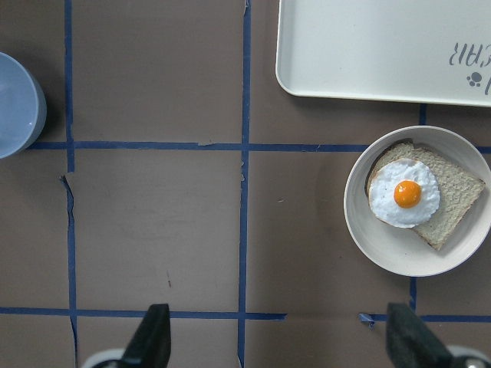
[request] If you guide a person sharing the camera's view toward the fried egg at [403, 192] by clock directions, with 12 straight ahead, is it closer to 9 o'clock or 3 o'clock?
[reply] 3 o'clock
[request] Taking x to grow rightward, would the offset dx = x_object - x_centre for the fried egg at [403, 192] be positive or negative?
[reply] positive
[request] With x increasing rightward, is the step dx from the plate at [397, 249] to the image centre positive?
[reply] no
